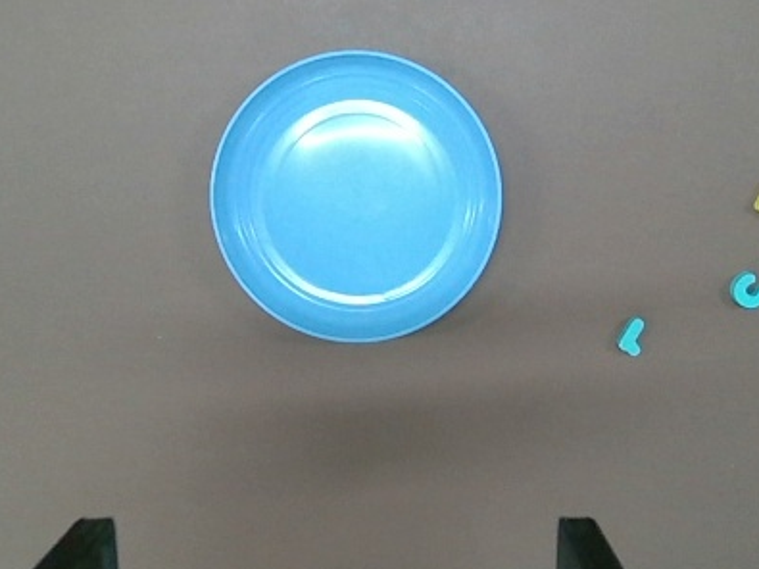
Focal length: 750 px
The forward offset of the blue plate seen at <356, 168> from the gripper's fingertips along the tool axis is 0.367 metres.
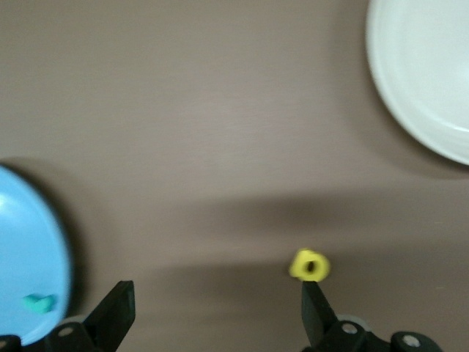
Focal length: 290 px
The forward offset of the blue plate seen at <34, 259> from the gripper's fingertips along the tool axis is 0.089 metres.
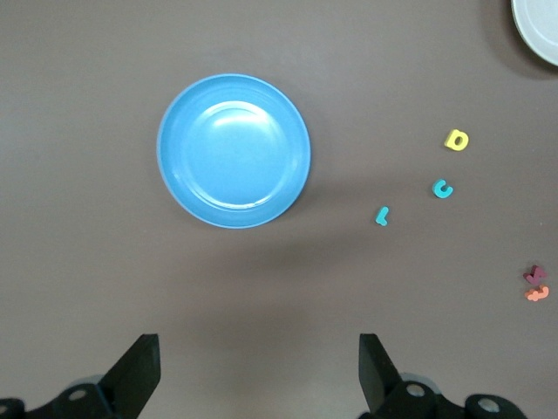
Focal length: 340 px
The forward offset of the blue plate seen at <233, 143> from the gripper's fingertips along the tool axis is 0.300 metres.
